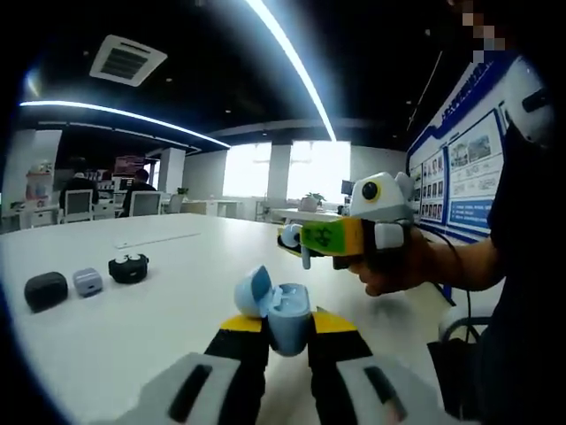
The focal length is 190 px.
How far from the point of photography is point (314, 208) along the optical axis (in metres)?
2.568

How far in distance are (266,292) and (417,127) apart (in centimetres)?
421.2

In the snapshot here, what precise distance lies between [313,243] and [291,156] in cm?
522.6

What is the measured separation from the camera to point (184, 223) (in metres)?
0.719

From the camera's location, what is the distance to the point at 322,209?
9.685 ft

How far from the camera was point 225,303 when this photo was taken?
20.4cm

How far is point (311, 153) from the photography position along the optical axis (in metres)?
4.802

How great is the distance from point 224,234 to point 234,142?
554.7 cm

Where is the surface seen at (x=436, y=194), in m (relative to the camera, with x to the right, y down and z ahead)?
(2.258, -0.455, 2.135)

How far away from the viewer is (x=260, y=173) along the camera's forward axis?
527.3 centimetres

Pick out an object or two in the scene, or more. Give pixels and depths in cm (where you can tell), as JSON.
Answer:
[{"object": "small light blue earbud", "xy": [304, 258]}, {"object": "person", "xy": [522, 266]}, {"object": "light blue earbud case", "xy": [281, 312], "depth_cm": 9.2}, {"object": "white table", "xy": [133, 336]}]

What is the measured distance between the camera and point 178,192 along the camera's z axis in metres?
3.961

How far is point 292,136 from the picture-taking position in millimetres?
4761

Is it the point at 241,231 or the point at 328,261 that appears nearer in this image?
the point at 328,261

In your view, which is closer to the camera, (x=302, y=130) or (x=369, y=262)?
(x=369, y=262)

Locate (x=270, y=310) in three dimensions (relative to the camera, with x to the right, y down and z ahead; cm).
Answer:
(-0.9, 4.6, 9.3)

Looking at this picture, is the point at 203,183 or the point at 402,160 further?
the point at 203,183

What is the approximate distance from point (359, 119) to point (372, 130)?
0.577m
